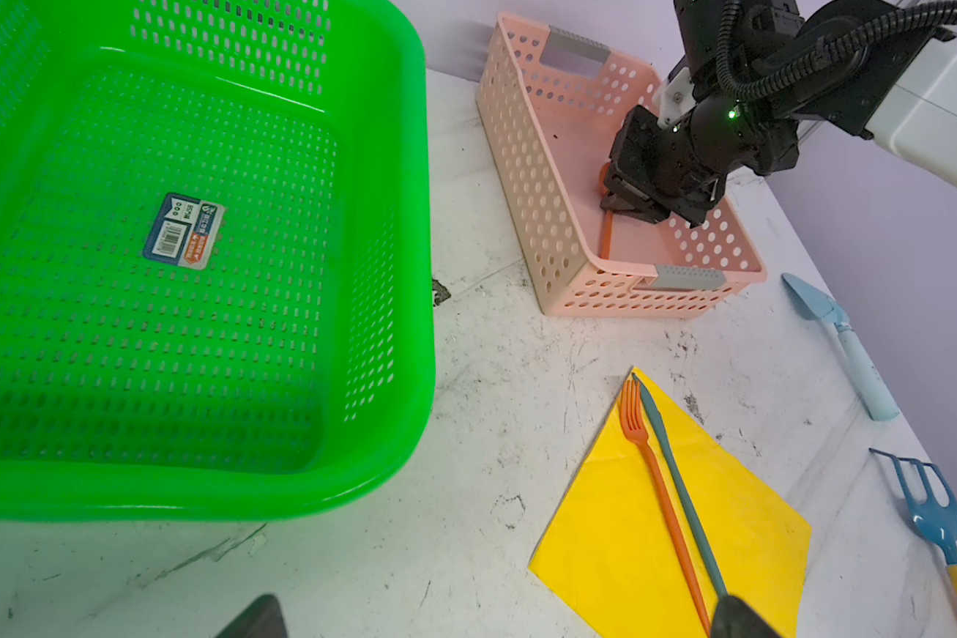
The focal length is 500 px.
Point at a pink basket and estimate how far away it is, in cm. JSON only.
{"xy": [572, 105], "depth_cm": 57.6}
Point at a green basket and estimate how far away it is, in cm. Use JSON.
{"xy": [59, 68], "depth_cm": 33.3}
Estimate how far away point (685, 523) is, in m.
0.38
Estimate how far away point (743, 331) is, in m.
0.54
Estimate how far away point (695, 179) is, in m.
0.39
